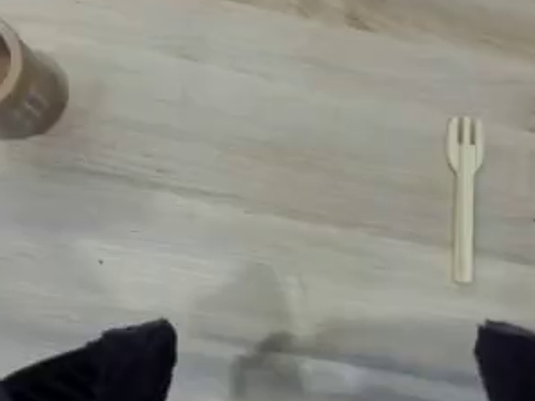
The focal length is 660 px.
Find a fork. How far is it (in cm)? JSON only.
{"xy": [466, 131], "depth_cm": 44.9}
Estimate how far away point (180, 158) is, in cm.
43.6
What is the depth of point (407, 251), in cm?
44.3
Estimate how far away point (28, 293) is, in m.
0.425
